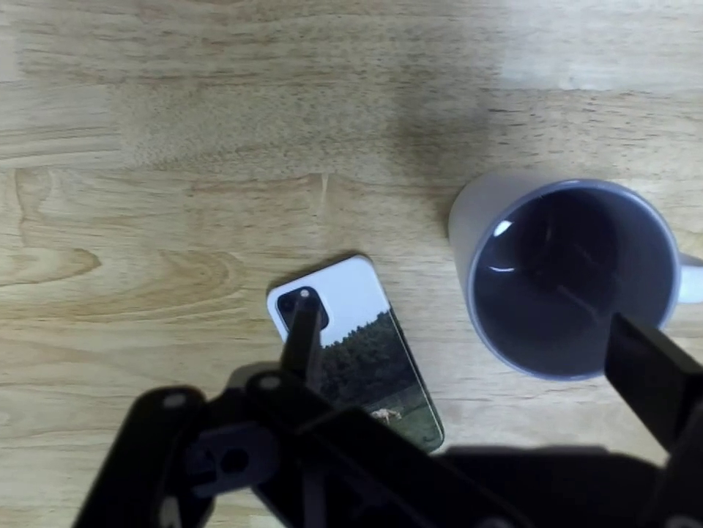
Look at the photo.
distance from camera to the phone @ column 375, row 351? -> Around 0.35 meters.
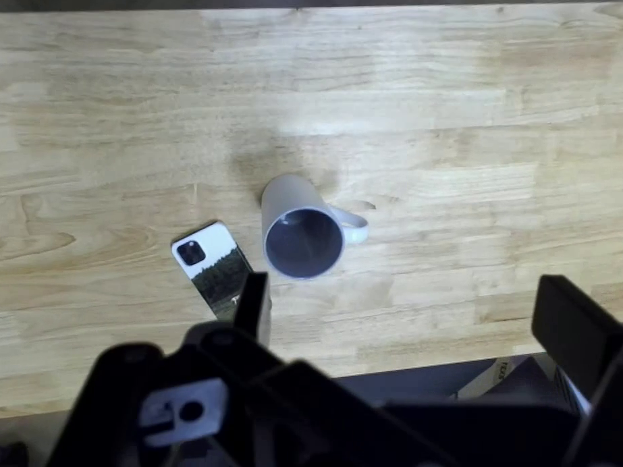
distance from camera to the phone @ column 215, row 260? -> Around 0.63 meters.
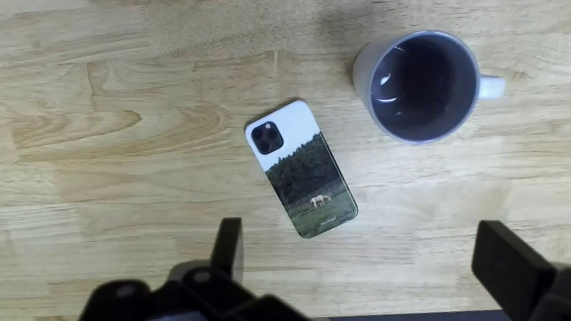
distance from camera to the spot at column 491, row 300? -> Around 0.53 meters.
